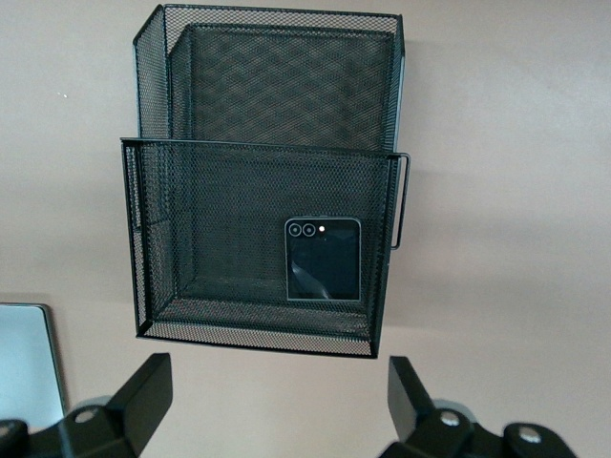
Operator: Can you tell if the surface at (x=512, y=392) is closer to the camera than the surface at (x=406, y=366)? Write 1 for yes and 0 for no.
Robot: 0
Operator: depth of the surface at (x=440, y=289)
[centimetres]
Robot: 49.9
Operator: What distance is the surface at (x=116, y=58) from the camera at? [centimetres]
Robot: 45.5
